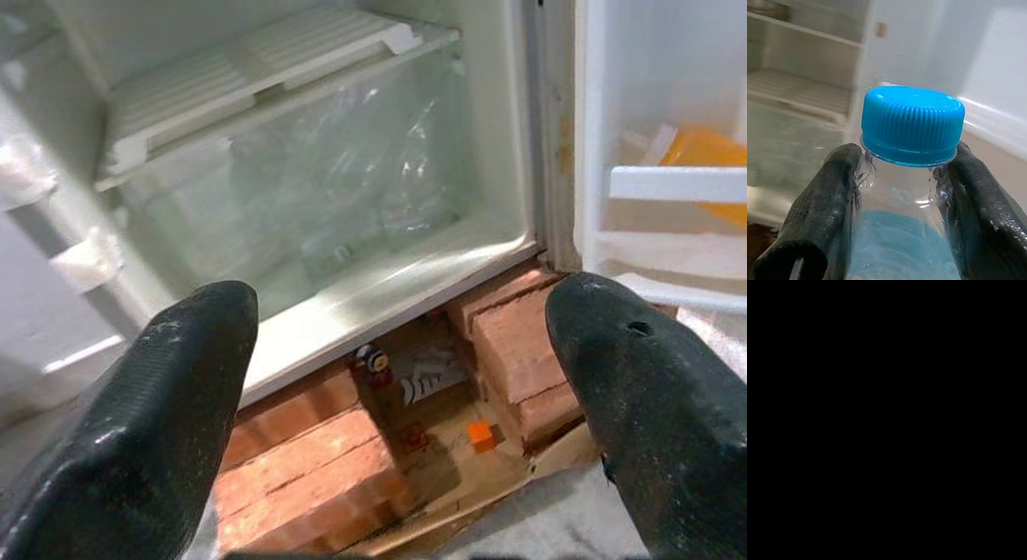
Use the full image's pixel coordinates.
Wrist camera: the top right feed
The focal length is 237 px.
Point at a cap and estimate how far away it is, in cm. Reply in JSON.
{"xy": [912, 125], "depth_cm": 6.4}
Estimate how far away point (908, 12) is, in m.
0.253
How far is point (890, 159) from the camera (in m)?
0.071
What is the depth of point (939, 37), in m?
0.264
